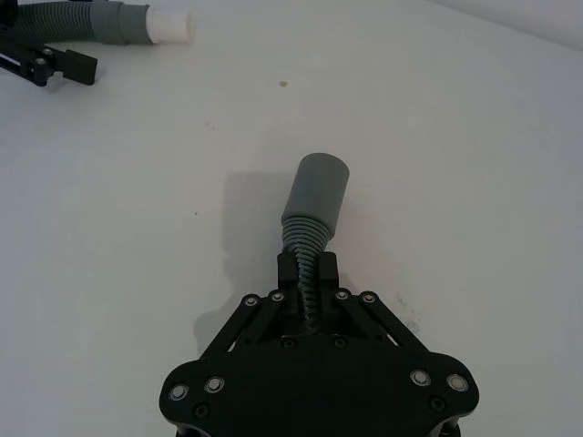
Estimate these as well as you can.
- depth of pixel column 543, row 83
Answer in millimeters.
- 241 mm.
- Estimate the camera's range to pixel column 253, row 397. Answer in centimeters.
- 9.7 cm.
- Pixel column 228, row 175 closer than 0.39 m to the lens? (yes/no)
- Yes.
